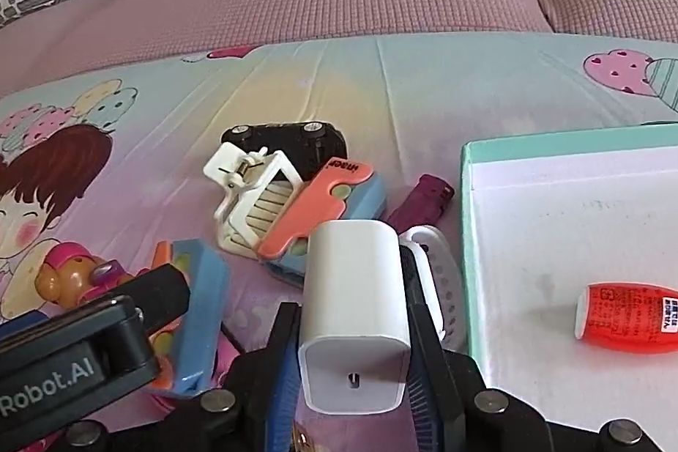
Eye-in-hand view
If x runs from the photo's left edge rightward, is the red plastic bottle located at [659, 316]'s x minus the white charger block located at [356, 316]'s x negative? No.
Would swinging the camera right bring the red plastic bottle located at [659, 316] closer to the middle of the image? Yes.
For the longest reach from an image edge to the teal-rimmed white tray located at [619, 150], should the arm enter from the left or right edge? Left.
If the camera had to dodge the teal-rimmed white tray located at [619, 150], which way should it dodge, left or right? Left.
